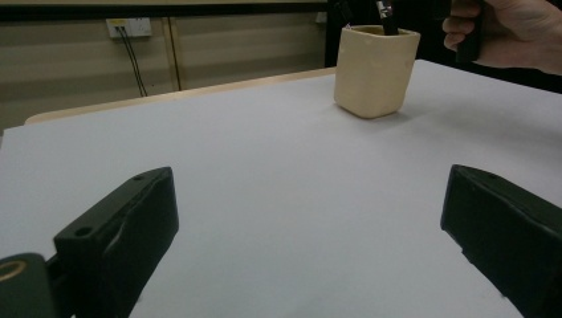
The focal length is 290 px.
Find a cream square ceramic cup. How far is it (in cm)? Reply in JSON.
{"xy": [377, 56], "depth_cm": 34.6}
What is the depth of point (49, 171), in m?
0.28
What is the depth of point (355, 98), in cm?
38.7
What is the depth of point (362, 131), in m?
0.37
